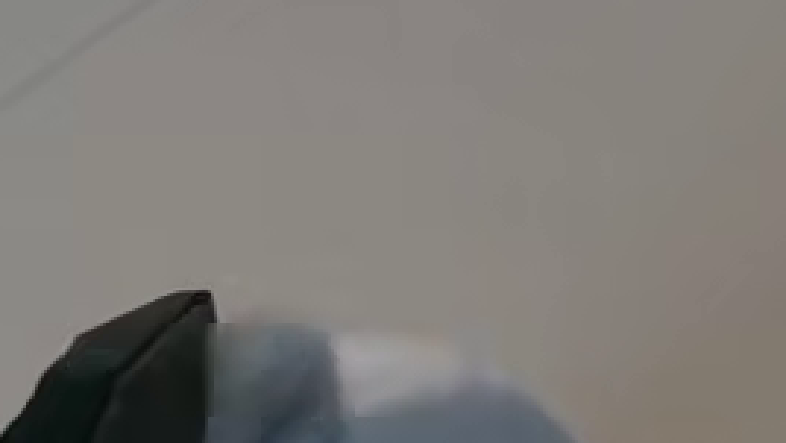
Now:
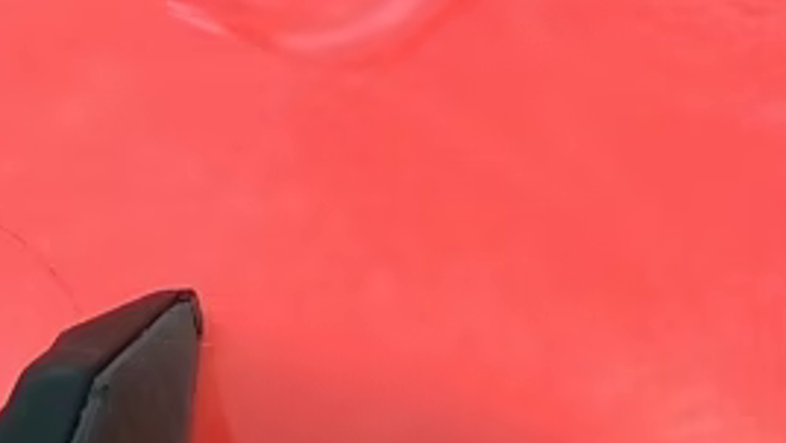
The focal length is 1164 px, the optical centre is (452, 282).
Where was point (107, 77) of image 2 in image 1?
out of view
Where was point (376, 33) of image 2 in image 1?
out of view
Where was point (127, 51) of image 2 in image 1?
out of view
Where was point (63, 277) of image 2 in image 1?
out of view
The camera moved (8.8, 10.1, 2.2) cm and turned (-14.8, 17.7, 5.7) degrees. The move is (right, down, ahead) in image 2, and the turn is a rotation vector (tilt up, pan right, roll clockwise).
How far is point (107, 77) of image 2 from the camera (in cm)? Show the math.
Match in image 1: out of view, so can't triangulate
Depth by eye ≈ 15.2 cm
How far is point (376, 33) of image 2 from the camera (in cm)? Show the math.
Match in image 1: out of view, so can't triangulate
Depth by eye ≈ 15.5 cm
